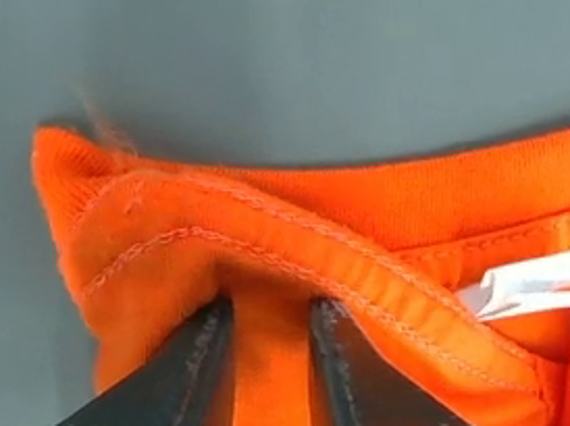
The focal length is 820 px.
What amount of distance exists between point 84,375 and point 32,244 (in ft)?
0.086

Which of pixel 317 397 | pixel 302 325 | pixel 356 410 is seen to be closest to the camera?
pixel 356 410

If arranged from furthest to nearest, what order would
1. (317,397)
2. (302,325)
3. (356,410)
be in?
(302,325) > (317,397) > (356,410)

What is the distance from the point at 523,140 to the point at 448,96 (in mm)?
20

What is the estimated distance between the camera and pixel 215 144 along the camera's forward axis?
142 millimetres

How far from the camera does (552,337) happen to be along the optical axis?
17.1 cm

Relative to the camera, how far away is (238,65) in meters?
0.140

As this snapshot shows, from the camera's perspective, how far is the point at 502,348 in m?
0.162

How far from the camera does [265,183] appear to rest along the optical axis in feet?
0.473

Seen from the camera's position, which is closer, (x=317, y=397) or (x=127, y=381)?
(x=127, y=381)

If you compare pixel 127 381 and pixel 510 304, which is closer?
pixel 127 381

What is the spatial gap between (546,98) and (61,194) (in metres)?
0.097

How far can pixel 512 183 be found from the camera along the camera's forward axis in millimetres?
160

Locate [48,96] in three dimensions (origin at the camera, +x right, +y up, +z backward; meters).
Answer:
(-0.038, 0.019, -0.130)

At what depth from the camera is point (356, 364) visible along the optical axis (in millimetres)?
108

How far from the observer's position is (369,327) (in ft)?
0.494

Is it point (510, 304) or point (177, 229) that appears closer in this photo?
point (177, 229)

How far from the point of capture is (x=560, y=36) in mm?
162

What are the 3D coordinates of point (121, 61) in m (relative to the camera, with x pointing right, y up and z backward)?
(-0.027, 0.025, -0.133)

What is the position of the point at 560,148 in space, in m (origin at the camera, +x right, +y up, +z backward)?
(0.055, 0.013, -0.162)

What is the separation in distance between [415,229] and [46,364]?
0.237 ft

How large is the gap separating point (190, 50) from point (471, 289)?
71 mm
